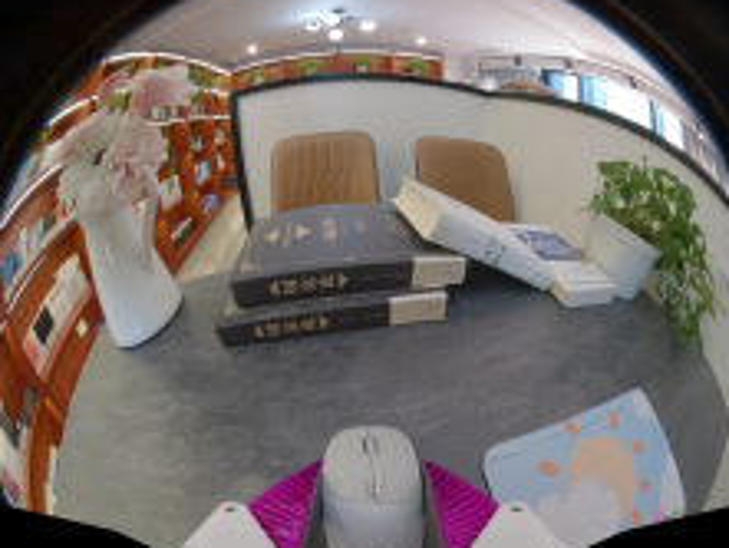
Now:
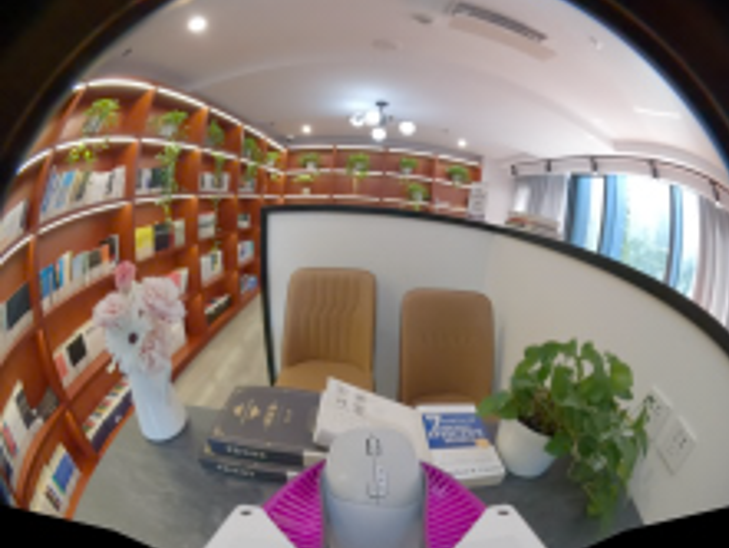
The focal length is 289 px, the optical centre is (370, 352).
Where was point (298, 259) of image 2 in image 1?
[277, 134]
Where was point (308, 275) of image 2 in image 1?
[293, 144]
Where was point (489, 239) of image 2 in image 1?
[484, 103]
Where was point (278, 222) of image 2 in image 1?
[249, 104]
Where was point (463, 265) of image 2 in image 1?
[460, 126]
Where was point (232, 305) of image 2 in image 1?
[197, 226]
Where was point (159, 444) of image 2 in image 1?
[144, 345]
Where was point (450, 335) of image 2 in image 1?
[469, 183]
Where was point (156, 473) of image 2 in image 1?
[146, 392]
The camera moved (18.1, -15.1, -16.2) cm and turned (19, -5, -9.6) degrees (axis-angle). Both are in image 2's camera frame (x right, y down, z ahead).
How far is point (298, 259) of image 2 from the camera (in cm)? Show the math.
In image 1: (277, 134)
Lens distortion: too large to triangulate
Depth by eye: about 131.5 cm
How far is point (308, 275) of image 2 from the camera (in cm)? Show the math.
In image 1: (293, 144)
Lens distortion: too large to triangulate
Depth by eye: about 123.7 cm
